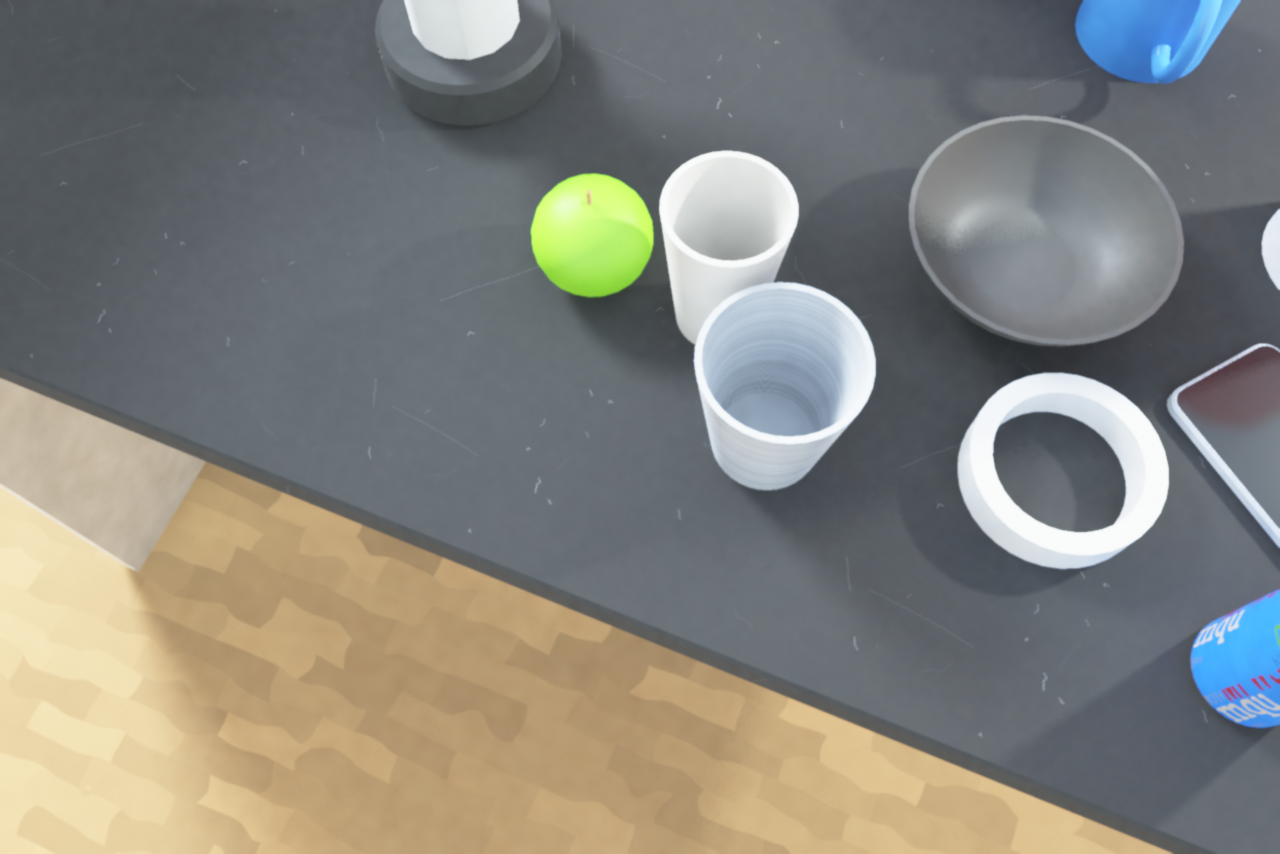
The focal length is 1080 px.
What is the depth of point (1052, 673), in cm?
52.6
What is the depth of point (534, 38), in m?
0.642
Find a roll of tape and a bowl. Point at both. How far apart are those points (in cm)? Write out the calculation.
Roll of tape: pixel (1098, 415), depth ≈ 56.5 cm
Bowl: pixel (1045, 231), depth ≈ 62.1 cm
Difference in the image plane ≈ 10.6 cm
Depth difference = 62.1 - 56.5 = 5.6 cm
Straight-line distance = √(difference in the image plane² + depth difference²) = √(10.6² + 5.6²) = 12.0 cm
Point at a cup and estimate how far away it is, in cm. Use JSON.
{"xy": [780, 380], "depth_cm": 57.0}
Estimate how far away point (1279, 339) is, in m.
0.597
